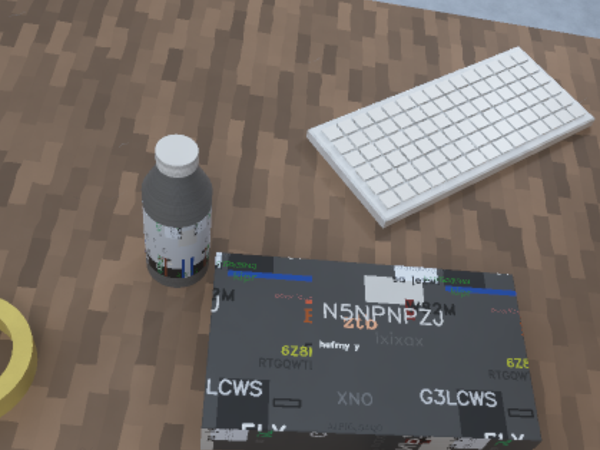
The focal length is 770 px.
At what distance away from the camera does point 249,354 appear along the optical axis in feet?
1.92

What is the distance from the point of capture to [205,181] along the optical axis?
1.940 feet

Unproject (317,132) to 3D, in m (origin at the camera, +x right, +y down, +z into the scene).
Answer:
(0.017, -0.092, 0.772)

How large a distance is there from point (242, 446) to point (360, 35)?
50.9cm

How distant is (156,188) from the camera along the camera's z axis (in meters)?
0.58

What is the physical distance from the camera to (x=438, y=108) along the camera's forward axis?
81.5 centimetres

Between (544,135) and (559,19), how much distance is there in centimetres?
167.7

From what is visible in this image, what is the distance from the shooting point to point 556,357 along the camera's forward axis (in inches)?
26.21

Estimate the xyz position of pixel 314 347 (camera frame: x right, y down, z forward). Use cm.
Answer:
(1.1, 9.5, 59.5)

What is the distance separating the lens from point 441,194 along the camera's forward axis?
0.75 metres

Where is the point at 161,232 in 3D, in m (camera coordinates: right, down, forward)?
(-0.106, 0.006, 0.603)

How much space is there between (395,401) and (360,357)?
0.146 feet

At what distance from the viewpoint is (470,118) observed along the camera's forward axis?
809mm

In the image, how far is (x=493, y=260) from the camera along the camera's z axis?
722 mm

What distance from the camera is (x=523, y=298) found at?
700mm
